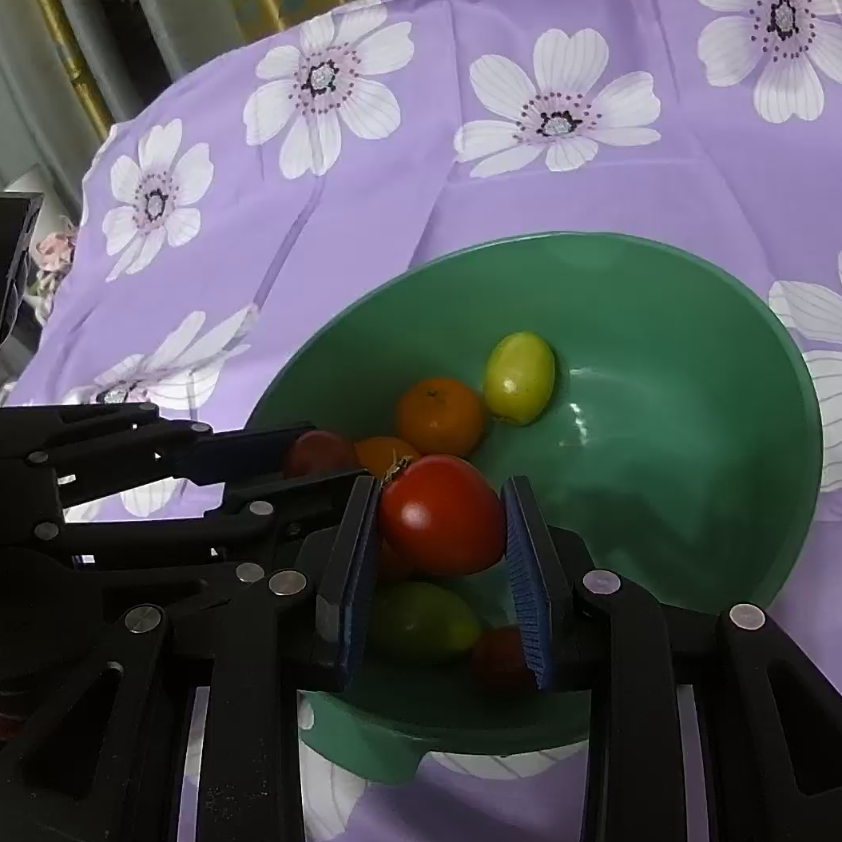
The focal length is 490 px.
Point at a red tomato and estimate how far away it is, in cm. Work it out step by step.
Position in the image: (438, 513)
Endpoints: (379, 515), (502, 515)
Apparent size = 502 - 379 = 123 px
Physical size ≈ 2.8 cm
Distance = focal length × physical size / apparent size = 490 × 2.8 / 123 = 11.2 cm
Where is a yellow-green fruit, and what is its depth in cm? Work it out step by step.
Position in the image: (522, 361)
Endpoints: (508, 422), (530, 332)
Apparent size = √((530 - 508)² + (422 - 332)²) = 93 px
Physical size ≈ 4.4 cm
Distance = focal length × physical size / apparent size = 490 × 4.4 / 93 = 23.2 cm
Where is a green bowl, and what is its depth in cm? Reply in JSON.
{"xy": [677, 441], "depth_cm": 19.9}
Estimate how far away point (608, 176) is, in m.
0.397
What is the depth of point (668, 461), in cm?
19.7
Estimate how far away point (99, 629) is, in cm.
6.8
